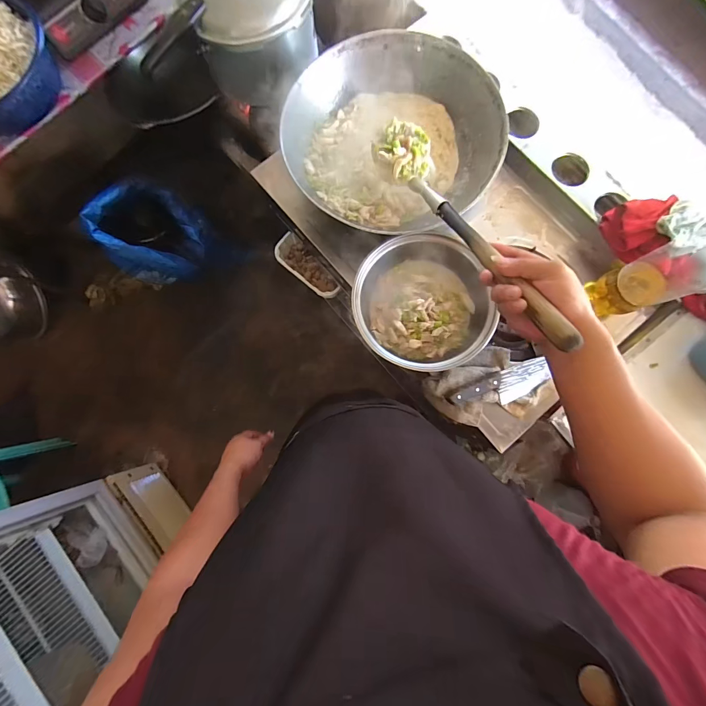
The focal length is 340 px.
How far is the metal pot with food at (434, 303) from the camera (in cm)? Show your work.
Edge pixels: (350, 306), (496, 306)
True size ~ 29.4 cm
Size in pixels = 496 - 350 = 146 px
Distance = focal length * true size / size in pixels = 340 * 29.4 / 146 = 68.5 cm
